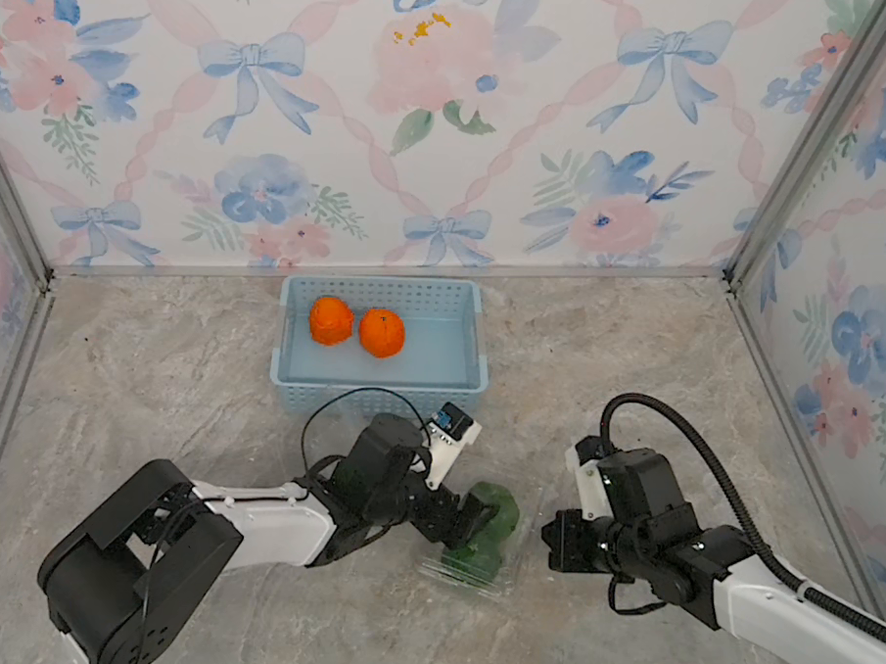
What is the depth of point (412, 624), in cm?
87.2
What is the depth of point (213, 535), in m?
0.527
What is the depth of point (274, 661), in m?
0.843
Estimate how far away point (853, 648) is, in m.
0.504
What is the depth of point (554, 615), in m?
0.874
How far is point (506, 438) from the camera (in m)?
1.036
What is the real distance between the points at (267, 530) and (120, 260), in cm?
81.8
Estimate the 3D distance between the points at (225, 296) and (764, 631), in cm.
87.6
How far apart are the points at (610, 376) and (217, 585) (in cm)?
79.5
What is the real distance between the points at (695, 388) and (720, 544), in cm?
50.7
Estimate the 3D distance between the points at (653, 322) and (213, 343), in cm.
70.0
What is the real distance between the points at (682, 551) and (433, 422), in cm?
28.0
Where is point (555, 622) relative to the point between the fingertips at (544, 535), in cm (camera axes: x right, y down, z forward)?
1.0, 10.1, -1.2
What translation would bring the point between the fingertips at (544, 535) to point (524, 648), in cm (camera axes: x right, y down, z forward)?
-3.3, 12.4, -3.2
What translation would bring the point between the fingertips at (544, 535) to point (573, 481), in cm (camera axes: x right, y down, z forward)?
6.7, -4.6, 10.5
